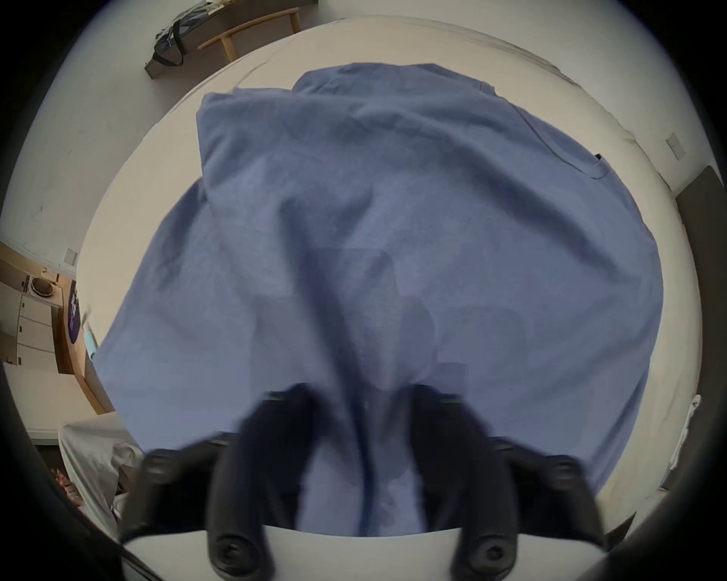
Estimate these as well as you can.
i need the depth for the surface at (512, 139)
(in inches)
6

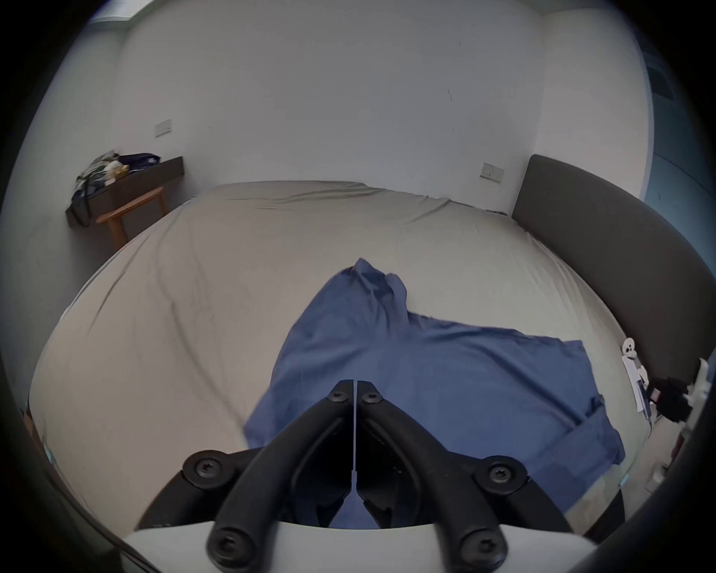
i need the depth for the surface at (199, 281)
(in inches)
15

